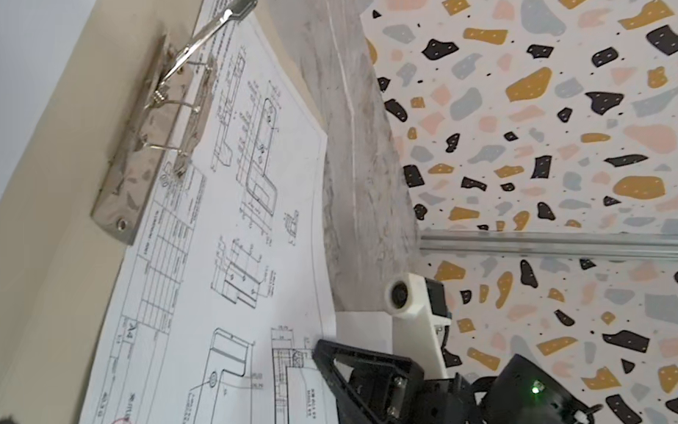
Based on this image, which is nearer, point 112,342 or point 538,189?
point 112,342

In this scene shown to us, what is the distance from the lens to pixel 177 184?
10.12 inches

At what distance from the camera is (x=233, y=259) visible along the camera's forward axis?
12.28 inches

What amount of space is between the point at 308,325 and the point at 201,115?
0.713ft

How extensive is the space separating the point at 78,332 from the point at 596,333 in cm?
83.9

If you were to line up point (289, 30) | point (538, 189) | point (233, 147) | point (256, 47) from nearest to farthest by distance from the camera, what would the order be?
point (233, 147), point (256, 47), point (289, 30), point (538, 189)

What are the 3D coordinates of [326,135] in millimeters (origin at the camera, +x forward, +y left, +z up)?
(480, 16, 70)

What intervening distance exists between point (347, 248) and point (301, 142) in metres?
0.157

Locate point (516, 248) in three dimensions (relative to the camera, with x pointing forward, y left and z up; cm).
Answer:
(93.9, -30.4, -5.5)

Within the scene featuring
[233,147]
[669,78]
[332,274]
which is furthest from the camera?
[669,78]

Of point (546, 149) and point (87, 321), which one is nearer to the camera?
point (87, 321)

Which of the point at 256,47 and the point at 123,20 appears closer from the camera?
the point at 123,20

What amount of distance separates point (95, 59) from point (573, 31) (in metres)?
0.572

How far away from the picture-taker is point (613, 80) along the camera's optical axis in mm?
657

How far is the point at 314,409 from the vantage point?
38.5 centimetres

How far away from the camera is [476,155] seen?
0.799m

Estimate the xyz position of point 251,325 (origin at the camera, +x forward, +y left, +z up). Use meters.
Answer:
(0.335, 0.061, -0.071)

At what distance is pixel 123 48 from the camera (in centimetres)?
21.7

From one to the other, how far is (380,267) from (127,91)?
0.483 meters

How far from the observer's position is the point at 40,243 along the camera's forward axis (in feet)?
0.586

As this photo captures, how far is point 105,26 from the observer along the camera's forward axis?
0.678 feet

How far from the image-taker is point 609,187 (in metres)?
0.810
